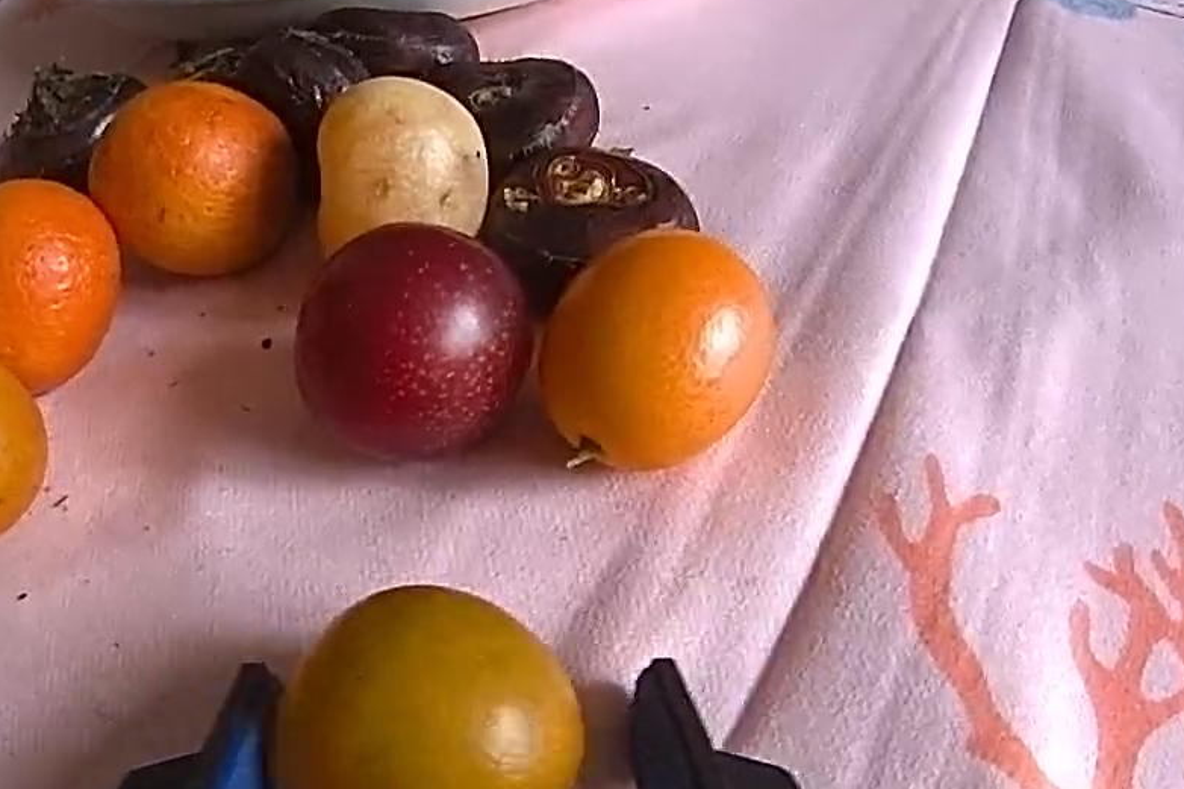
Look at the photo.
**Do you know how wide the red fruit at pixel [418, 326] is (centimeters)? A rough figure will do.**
approximately 4 centimeters

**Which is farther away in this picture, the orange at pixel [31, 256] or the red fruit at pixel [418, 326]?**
the orange

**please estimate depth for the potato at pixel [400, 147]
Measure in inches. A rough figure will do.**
approximately 6 inches

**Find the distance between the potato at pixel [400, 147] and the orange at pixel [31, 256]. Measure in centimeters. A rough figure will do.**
approximately 7 centimeters

